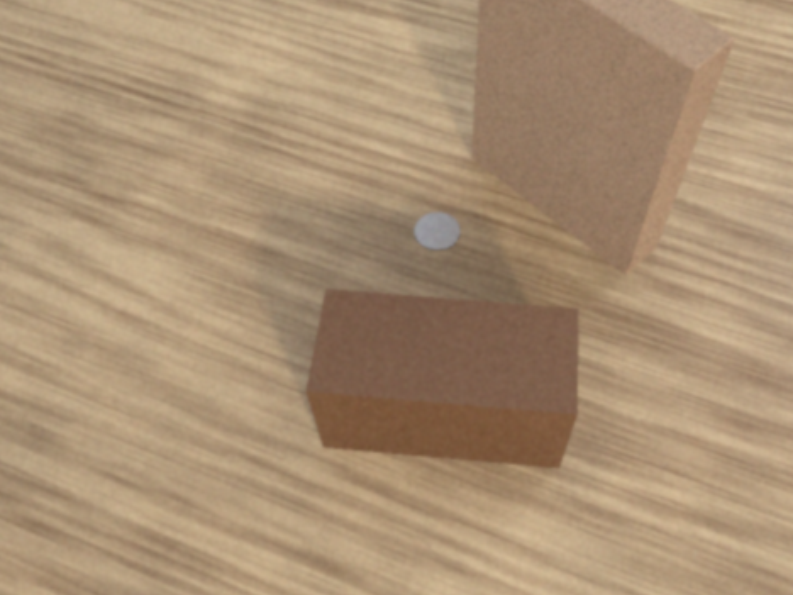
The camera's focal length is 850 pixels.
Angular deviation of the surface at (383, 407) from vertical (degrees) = 0
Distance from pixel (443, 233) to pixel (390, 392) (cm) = 14
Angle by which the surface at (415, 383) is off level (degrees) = 0
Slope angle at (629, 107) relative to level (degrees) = 90
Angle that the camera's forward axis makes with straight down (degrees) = 32
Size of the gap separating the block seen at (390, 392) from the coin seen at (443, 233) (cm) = 7
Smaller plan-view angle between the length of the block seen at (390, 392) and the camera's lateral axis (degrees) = 7
